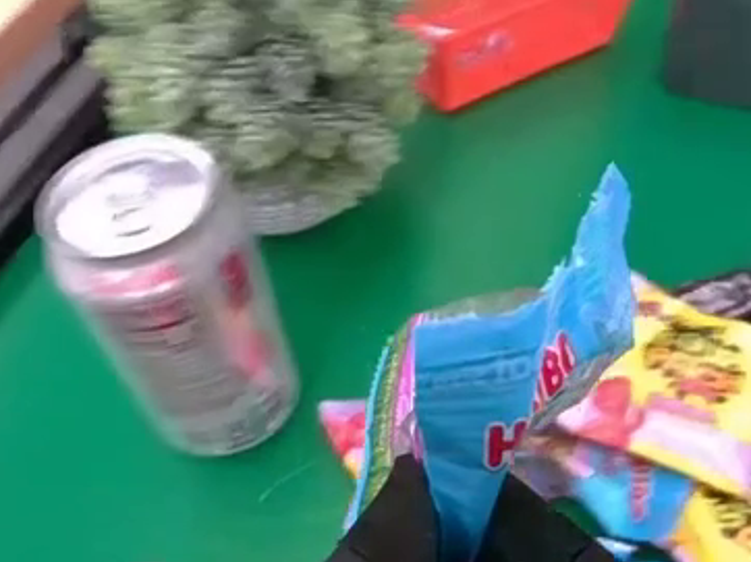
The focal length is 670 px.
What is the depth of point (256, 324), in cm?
24.0
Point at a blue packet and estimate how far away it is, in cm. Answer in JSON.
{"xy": [517, 403], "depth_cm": 8.1}
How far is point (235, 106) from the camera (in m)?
0.26
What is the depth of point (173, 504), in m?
0.28
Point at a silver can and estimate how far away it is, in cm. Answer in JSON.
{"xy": [167, 289], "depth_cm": 20.1}
